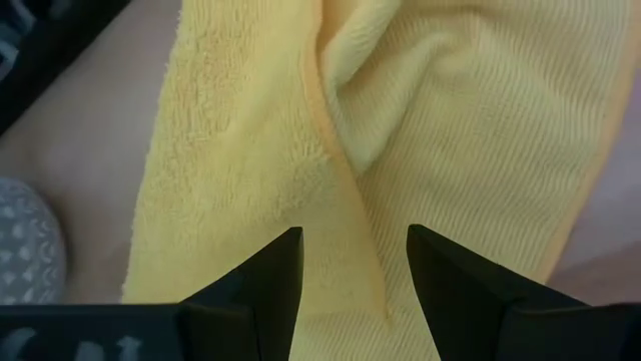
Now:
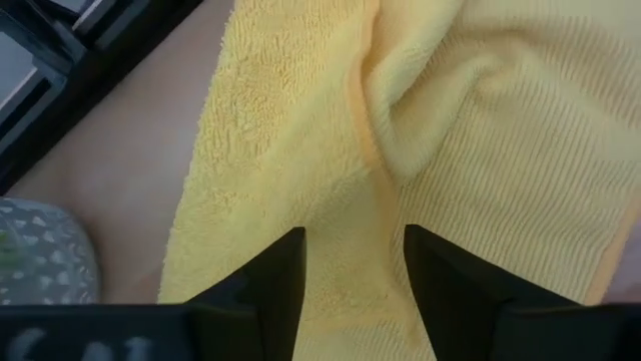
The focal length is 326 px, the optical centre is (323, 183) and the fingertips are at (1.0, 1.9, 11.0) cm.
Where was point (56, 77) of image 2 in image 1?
[8, 50]
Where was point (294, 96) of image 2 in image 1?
[253, 74]
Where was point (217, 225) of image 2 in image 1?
[180, 205]
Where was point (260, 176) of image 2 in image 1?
[219, 154]
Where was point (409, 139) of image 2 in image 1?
[365, 122]
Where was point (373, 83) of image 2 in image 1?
[326, 64]
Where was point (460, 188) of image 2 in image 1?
[417, 171]
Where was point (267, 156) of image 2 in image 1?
[228, 135]
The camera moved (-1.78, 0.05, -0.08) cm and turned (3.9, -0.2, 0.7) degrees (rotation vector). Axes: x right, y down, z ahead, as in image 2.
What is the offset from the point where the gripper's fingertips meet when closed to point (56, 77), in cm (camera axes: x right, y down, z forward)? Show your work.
Same point in image 1: (8, 50)
Lens distortion: small
Corrected for the turn = (8, 50) rotated by (-3.9, 0.2, -0.7) degrees = (16, 79)
Parallax in x = 16 - 56 = -40 px
Pixels from centre = 16 - 323 = -307 px
Depth = (focal length * move right - pixels from centre * move ahead) / parallax = (326 * (-1.78) - (-307) * (-0.08)) / (-40) = (-580.28 - 24.56) / (-40) = -604.84 / (-40) = 15.1 cm
Right of the camera ~ -12.6 cm
Down from the camera ~ -5.0 cm
Offset = (right, down, depth) - fingertips = (-12.6, -5.0, 15.1) - (1.0, 1.9, 11.0) = (-13.6, -6.9, 4.1) cm
If I closed now, would that point be between the fingertips? no
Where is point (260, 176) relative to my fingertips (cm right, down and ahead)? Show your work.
Same point in image 1: (219, 154)
Lens distortion: small
Corrected for the turn = (219, 154) rotated by (-3.9, 0.2, -0.7) degrees = (220, 178)
Parallax in x = 220 - 260 = -40 px
Pixels from centre = 220 - 323 = -103 px
Depth = (focal length * move right - pixels from centre * move ahead) / parallax = (326 * (-1.78) - (-103) * (-0.08)) / (-40) = (-580.28 - 8.24) / (-40) = -588.52 / (-40) = 14.7 cm
Right of the camera = (x - centre x) * depth / focal length = (260 - 323) * 14.7 / 326 = -2.8 cm
Down from the camera = (y - centre y) * depth / focal length = (176 - 183) * 14.7 / 326 = -0.3 cm
Offset = (right, down, depth) - fingertips = (-2.8, -0.3, 14.7) - (1.0, 1.9, 11.0) = (-3.8, -2.2, 3.7) cm
If I closed now, would that point be between the fingertips? no
